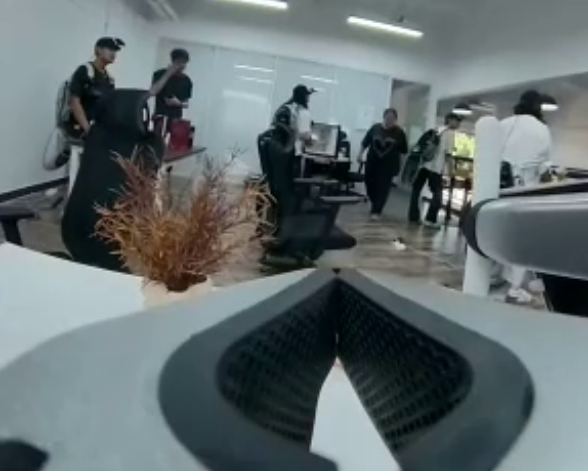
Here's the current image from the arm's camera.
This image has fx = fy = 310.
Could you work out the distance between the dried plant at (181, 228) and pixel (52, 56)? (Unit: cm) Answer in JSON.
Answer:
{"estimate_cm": 360.5}
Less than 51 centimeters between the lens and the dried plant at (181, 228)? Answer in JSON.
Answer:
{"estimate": true}
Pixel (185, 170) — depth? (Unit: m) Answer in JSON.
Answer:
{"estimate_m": 4.732}
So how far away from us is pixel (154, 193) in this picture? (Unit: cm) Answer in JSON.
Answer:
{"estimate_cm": 42.7}
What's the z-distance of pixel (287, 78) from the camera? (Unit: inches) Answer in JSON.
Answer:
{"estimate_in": 190.7}
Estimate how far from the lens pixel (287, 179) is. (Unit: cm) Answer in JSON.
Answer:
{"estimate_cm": 194.1}
